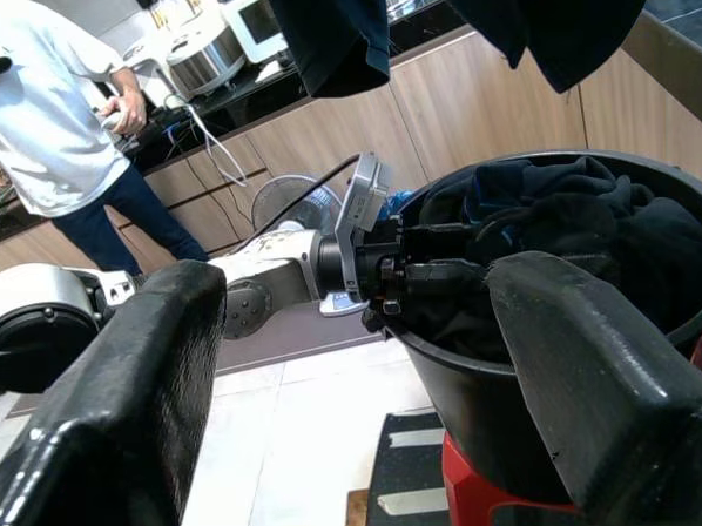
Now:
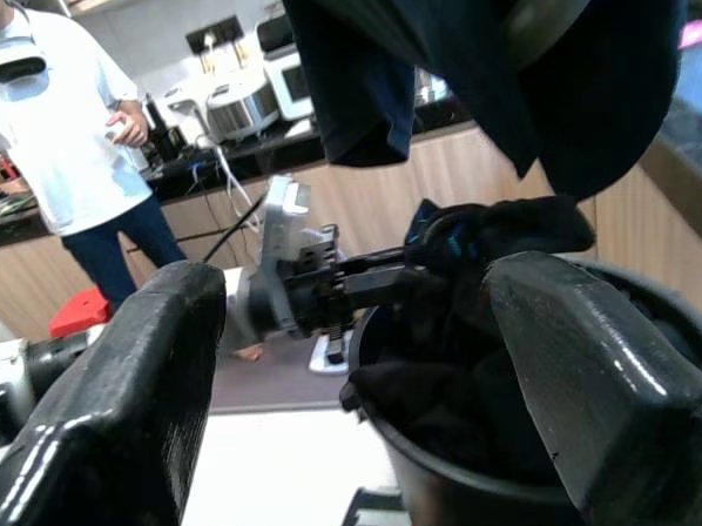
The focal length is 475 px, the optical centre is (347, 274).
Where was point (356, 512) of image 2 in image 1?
[388, 436]
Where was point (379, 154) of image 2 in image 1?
[359, 79]
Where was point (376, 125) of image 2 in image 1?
[352, 47]
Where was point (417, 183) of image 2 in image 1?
[398, 108]
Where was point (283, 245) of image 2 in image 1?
moved
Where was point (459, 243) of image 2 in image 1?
moved
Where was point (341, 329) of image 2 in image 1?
moved
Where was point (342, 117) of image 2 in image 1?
[316, 45]
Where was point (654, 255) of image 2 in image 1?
[647, 141]
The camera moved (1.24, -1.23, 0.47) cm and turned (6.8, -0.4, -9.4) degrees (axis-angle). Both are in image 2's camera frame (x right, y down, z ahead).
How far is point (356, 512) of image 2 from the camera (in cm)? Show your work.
In image 1: (388, 436)
Lens distortion: small
With the camera's turn undone = (388, 436) rotated by (-6.8, 0.4, 9.4) degrees = (360, 507)
Disparity in y = 507 − 512 = -5 px, too small to triangulate
Depth ≈ 112.9 cm
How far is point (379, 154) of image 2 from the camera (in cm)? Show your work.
In image 1: (359, 79)
Lens distortion: small
With the camera's turn undone = (359, 79) rotated by (-6.8, 0.4, 9.4) degrees = (388, 146)
Disparity in x = 388 − 379 = 9 px, too small to triangulate
Depth ≈ 55.4 cm
